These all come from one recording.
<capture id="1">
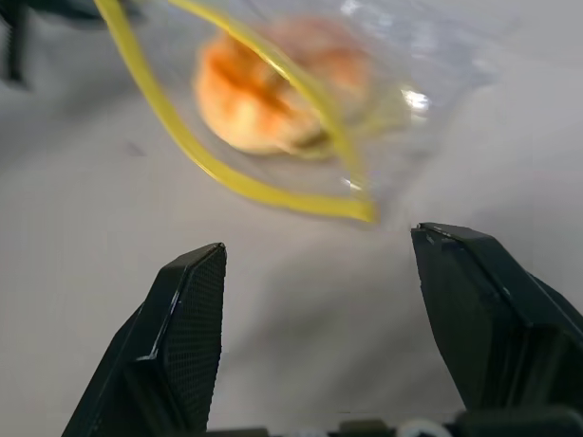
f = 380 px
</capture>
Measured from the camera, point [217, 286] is 92 mm away.
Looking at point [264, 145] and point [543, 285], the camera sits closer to point [543, 285].
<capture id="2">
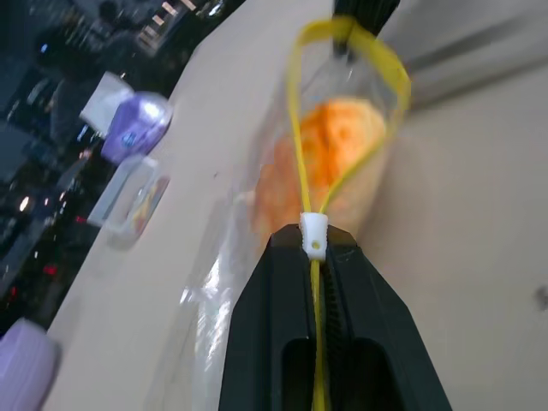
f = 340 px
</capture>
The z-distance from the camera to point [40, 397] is 355 mm.
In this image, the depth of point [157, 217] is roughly 406 mm.
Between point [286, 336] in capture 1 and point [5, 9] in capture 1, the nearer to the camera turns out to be point [286, 336] in capture 1.
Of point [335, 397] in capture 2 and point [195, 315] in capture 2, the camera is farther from point [195, 315] in capture 2.
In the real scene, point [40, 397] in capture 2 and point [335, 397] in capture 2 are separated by 421 mm, point to point.
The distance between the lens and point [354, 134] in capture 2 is 131 mm.
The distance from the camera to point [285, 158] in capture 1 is 187 mm.
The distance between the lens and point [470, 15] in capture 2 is 189 mm.
